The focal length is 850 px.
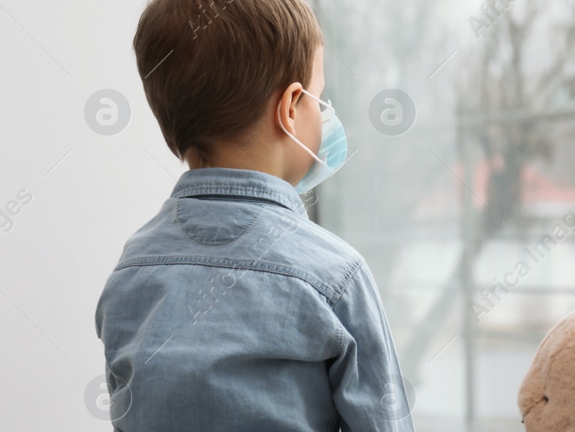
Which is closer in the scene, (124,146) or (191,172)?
(191,172)

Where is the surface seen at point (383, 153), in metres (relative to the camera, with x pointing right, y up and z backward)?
(0.18, 0.12, -1.60)

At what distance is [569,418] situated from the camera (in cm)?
85

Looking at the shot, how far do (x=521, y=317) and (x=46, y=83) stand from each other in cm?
93

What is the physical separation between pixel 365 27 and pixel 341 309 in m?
0.84

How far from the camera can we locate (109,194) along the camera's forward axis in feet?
5.32

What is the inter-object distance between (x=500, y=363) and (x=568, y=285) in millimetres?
181

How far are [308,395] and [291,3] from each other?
0.45m

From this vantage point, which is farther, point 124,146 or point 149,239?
point 124,146

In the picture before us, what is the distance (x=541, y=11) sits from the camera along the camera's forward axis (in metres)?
1.26

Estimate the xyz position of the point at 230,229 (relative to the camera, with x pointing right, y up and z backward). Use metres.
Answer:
(-0.06, -0.02, -0.95)

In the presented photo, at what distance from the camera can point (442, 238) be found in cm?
144

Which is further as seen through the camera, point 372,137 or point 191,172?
point 372,137

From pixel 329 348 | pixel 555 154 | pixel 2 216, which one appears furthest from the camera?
pixel 2 216

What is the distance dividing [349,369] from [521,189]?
19.6 inches

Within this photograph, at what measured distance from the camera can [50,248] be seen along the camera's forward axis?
5.13 ft

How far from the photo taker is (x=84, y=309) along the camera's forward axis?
1590 mm

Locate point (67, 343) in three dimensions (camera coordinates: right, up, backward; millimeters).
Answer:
(-415, -239, -1572)

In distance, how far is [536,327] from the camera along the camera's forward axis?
1267 mm

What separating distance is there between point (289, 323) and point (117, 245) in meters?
0.79

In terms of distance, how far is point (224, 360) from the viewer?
88 cm

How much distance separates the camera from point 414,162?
1.51 metres

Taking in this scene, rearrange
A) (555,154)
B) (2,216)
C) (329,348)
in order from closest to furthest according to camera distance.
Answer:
(329,348), (555,154), (2,216)
